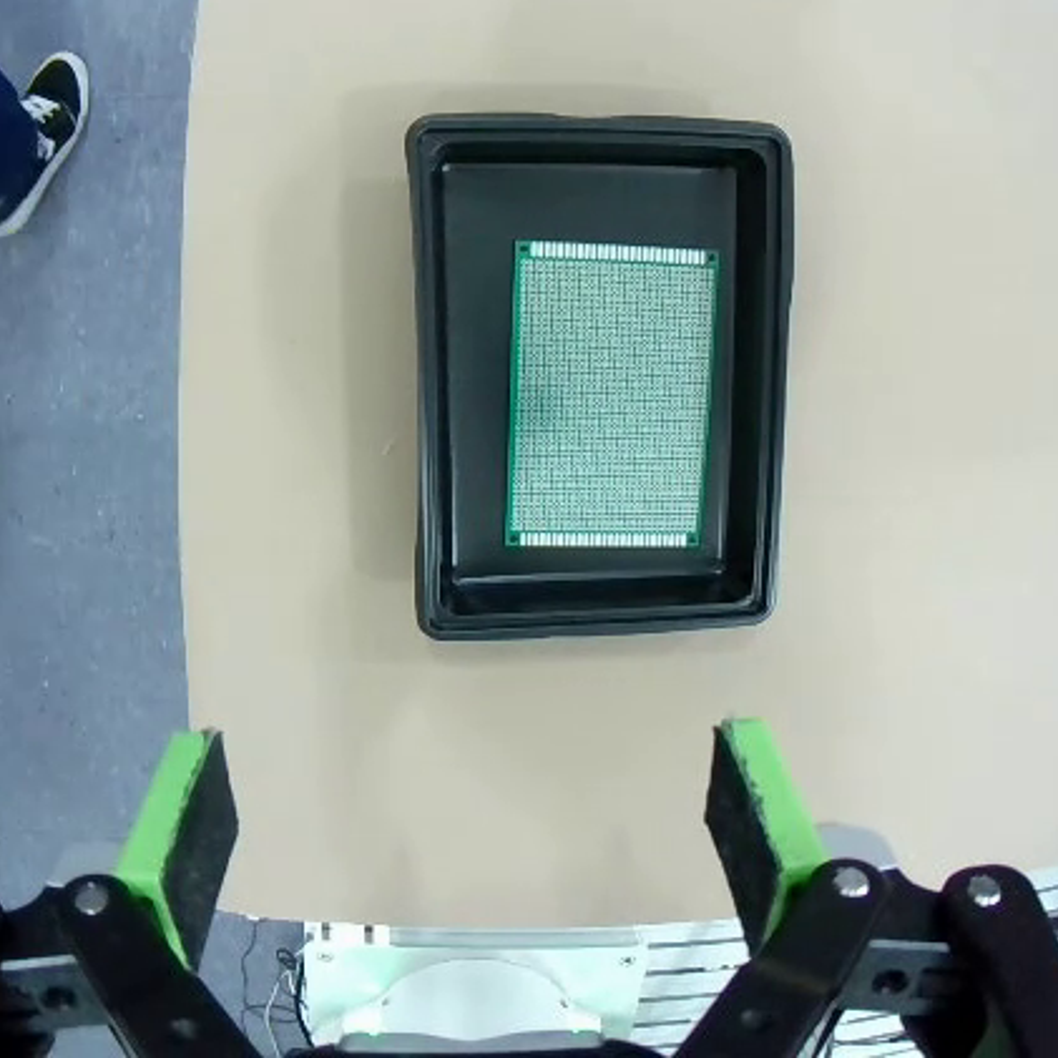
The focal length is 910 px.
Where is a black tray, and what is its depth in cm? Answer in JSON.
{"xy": [496, 179], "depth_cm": 32.7}
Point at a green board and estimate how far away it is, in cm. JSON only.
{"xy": [611, 355], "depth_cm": 34.5}
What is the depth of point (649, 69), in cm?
32.3
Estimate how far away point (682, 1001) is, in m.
0.588
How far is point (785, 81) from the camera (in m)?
0.325
